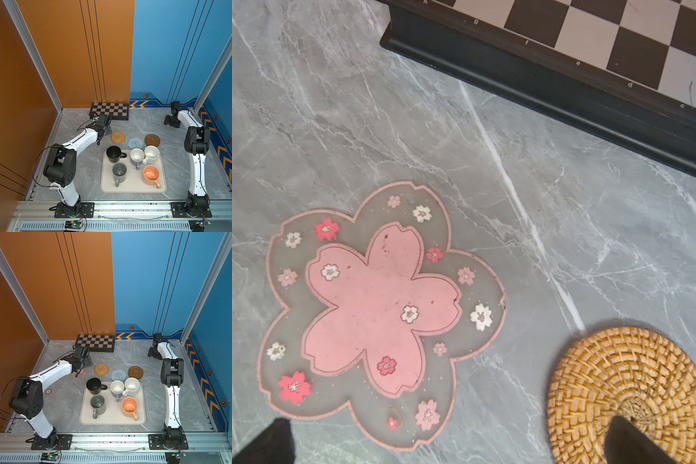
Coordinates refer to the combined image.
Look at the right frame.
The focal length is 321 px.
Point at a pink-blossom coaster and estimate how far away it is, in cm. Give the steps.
Location: (381, 314)
Edges: (267, 273), (490, 343)
Size in pixels = √((490 - 267)² + (343 - 273)²) = 234 px
Physical size ≈ 14.6 cm
Distance from the camera = focal length × physical size / size in pixels = 321 × 14.6 / 234 = 20.0 cm
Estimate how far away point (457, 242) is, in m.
0.215
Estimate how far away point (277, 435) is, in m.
0.087
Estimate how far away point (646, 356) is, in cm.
20.2
